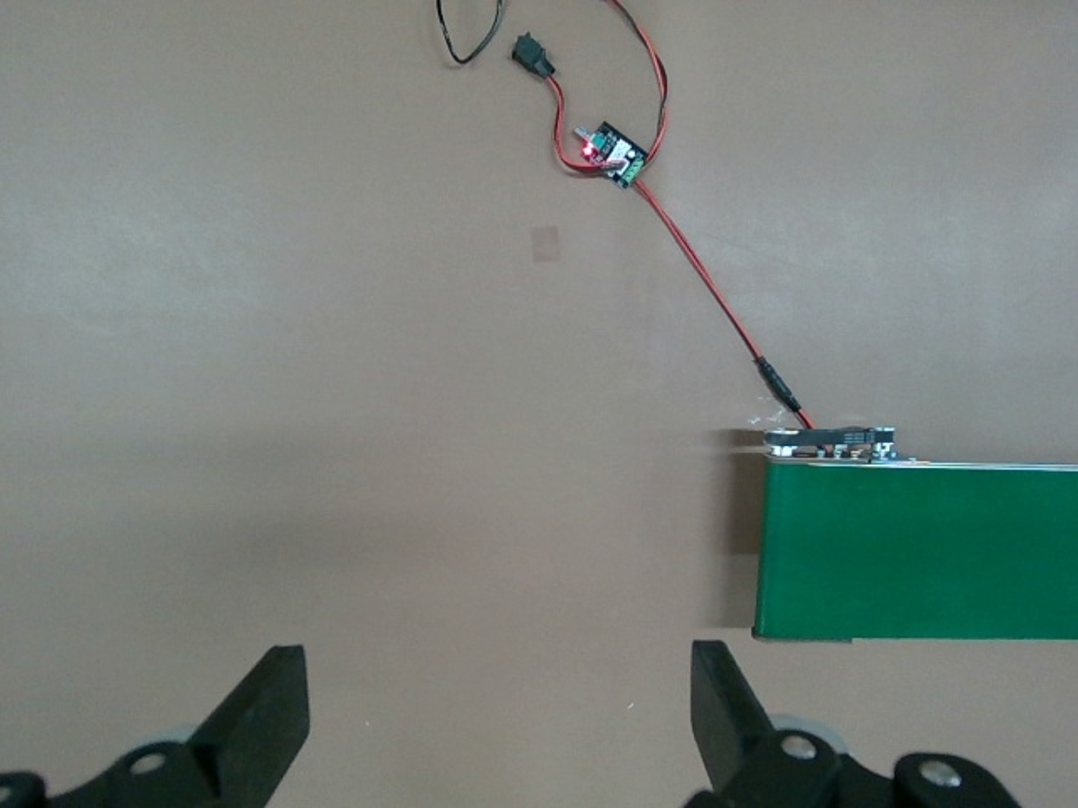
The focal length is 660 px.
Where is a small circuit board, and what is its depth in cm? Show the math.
Location: (603, 143)
Opposite edges: (578, 128), (638, 172)
Size in pixels = sqrt((638 - 578)^2 + (172 - 128)^2) = 74 px
Physical size: about 6.4 cm
Depth = focal length * physical size / size in pixels = 660 * 6.4 / 74 = 57.1 cm
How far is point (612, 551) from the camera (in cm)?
60.4
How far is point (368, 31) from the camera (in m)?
0.544
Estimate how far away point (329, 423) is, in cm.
58.1
